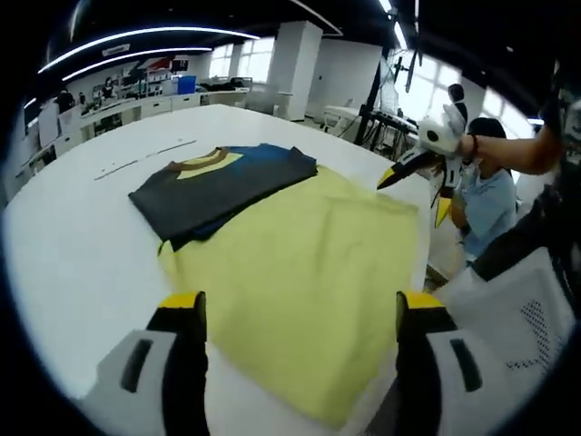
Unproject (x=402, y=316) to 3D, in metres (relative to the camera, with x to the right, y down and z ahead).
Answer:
(0.060, 0.060, 0.088)

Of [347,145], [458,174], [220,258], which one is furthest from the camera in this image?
[347,145]

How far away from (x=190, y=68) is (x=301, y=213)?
7.496 m

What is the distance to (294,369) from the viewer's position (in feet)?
0.361

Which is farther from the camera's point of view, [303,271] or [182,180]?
[182,180]

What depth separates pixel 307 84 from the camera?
401.4cm

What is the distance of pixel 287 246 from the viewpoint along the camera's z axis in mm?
211

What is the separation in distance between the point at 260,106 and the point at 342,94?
293.3 centimetres

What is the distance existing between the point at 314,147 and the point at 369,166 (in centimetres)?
15.8

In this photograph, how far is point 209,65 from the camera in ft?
16.007

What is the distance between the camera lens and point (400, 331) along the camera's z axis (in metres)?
0.084

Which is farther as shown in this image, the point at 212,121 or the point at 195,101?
the point at 195,101

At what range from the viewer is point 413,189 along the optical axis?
16.99 inches

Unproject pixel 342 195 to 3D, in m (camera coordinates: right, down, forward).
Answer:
(0.074, -0.030, 0.321)

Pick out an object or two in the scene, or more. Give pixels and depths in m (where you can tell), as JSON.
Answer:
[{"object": "yellow template sheet", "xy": [299, 263], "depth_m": 0.195}, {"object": "grey mesh chair", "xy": [531, 313]}, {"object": "round white table", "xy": [81, 253]}]

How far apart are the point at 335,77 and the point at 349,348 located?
5.536 meters

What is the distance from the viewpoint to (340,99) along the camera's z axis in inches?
171.14

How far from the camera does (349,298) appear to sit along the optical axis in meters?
0.172
